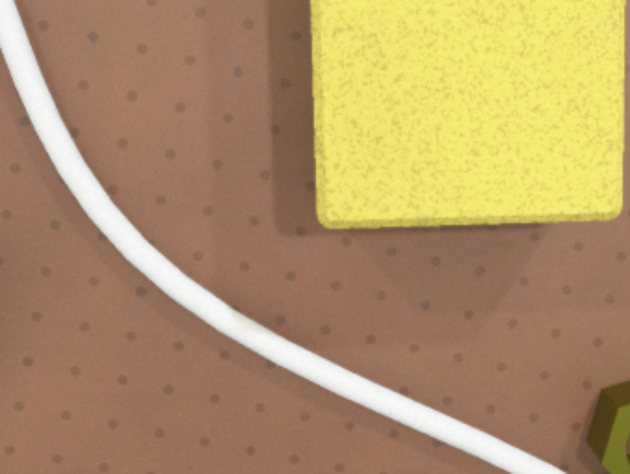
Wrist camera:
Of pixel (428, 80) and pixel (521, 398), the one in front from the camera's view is pixel (428, 80).
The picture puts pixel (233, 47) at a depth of 7.9 inches.
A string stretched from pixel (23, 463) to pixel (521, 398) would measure 5.0 inches.
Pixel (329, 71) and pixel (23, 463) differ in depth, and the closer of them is pixel (329, 71).
